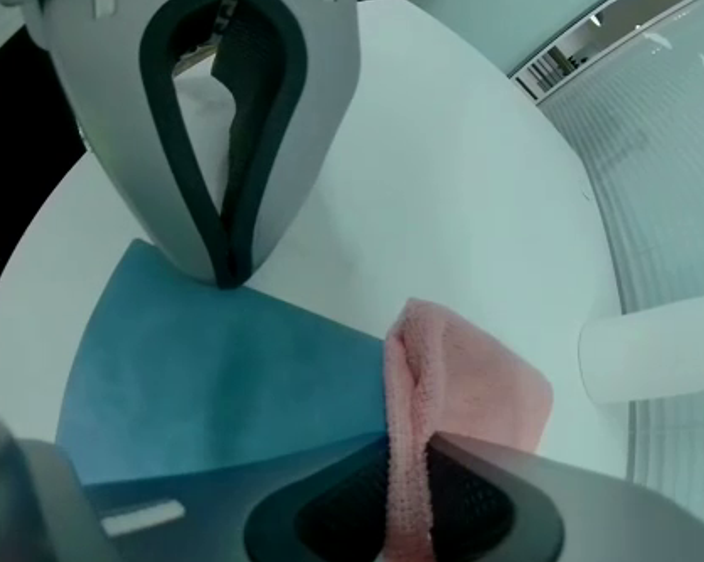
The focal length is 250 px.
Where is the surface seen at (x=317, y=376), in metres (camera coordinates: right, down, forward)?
(-0.015, 0.038, 0.099)

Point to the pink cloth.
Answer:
(465, 381)

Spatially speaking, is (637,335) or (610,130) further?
(610,130)

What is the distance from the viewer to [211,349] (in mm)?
89

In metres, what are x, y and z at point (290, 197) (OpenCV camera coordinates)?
(-0.021, -0.028, 0.086)

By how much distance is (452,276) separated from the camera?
6.00 inches

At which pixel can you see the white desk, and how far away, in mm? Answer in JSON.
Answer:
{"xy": [440, 169], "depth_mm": 189}

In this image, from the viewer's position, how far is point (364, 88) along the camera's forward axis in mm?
194

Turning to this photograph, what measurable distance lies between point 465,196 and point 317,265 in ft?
0.458

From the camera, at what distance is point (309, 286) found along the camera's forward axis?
0.388 feet

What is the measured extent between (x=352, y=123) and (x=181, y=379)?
0.180 meters

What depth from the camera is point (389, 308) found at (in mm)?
129

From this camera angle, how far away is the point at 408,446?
9.2cm

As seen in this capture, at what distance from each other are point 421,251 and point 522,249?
0.398 ft

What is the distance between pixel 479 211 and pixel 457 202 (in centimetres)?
2.4

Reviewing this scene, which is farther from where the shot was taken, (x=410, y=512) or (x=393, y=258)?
(x=393, y=258)

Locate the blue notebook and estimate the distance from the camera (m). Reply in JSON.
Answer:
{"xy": [202, 374], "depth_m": 0.085}

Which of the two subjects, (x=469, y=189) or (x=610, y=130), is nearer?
(x=469, y=189)

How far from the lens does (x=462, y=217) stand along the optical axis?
6.97 inches

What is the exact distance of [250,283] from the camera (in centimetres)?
10.9
